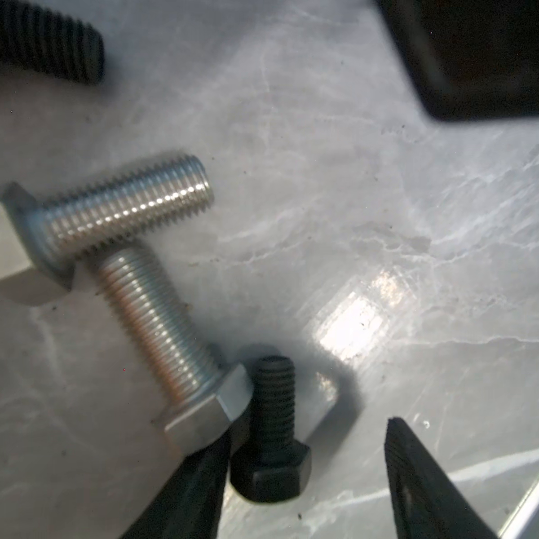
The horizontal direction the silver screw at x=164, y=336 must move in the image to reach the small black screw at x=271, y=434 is right.
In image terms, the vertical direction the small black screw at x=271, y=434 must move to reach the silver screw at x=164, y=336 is up.
